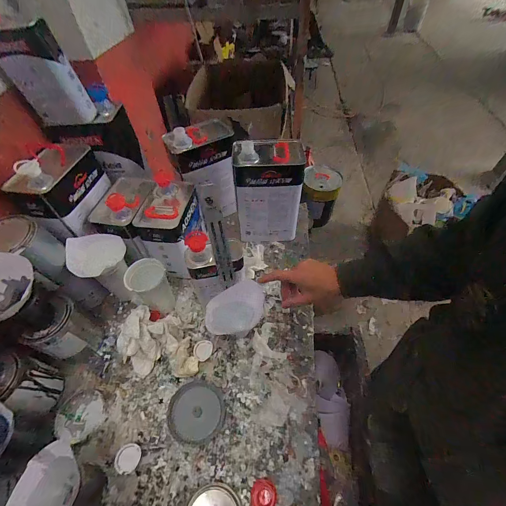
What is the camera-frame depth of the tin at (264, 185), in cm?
72.9
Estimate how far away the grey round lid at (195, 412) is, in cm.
52.3
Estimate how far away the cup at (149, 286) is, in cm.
62.3
